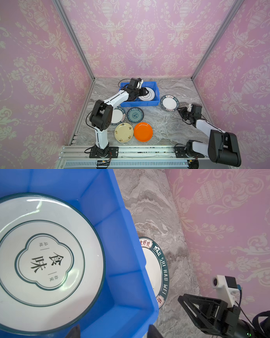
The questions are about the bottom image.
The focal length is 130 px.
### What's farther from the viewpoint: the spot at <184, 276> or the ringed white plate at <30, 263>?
spot at <184, 276>

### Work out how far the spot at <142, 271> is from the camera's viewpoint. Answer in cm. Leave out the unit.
20.7

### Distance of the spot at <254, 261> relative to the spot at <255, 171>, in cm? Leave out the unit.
27.9

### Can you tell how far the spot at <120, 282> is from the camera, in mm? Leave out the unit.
240

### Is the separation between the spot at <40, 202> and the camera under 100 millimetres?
nope

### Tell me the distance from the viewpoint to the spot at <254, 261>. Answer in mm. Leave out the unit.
546

